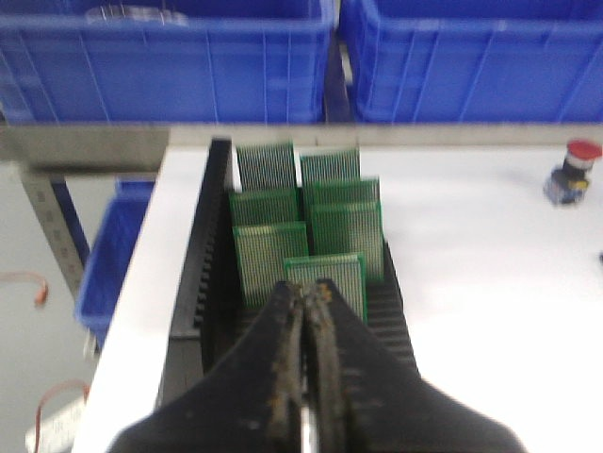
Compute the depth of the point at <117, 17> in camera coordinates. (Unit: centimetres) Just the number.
77.2
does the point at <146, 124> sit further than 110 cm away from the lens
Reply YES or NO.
NO.
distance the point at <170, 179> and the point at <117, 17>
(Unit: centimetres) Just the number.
37.0
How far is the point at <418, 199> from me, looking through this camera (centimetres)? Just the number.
56.2
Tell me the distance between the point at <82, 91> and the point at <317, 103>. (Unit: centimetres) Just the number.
29.5
